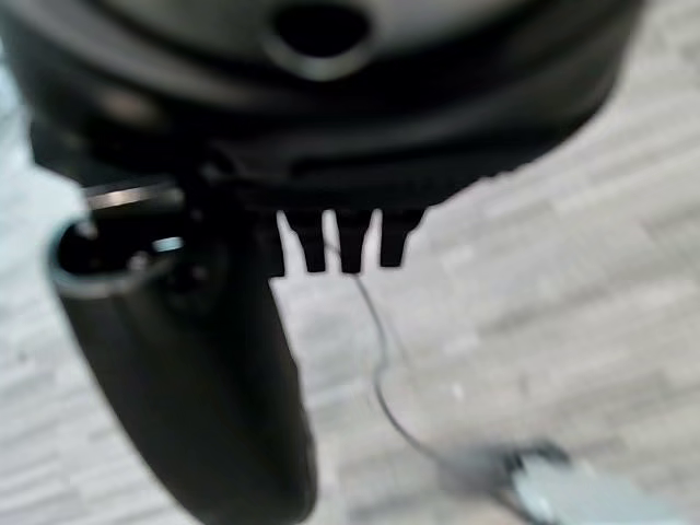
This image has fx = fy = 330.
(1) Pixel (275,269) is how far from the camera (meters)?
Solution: 0.132
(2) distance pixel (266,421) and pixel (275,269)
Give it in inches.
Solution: 2.8
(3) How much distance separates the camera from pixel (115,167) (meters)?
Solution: 0.052
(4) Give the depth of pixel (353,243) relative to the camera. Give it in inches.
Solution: 5.5
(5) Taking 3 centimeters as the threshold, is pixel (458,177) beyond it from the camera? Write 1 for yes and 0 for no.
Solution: 1
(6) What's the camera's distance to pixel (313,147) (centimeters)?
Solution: 5.4
